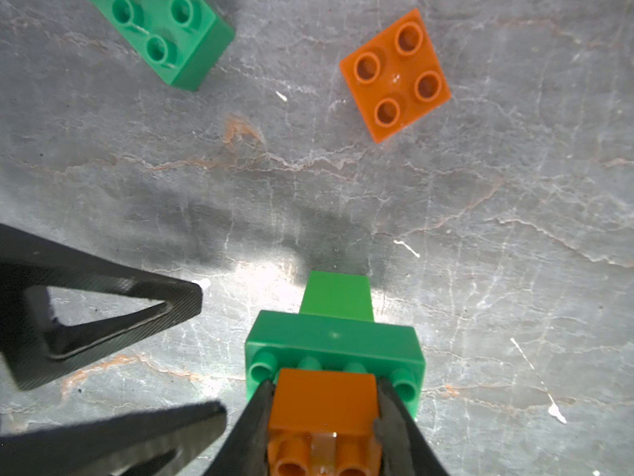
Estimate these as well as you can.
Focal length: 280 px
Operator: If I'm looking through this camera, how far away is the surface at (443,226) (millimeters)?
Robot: 135 mm
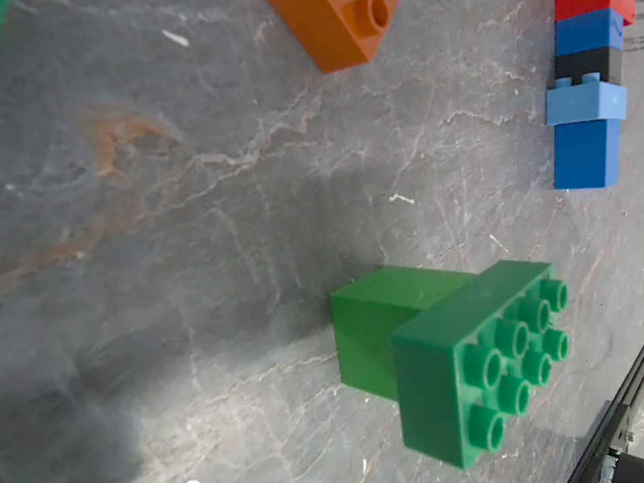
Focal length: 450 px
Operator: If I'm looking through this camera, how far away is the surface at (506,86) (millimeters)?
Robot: 230 mm
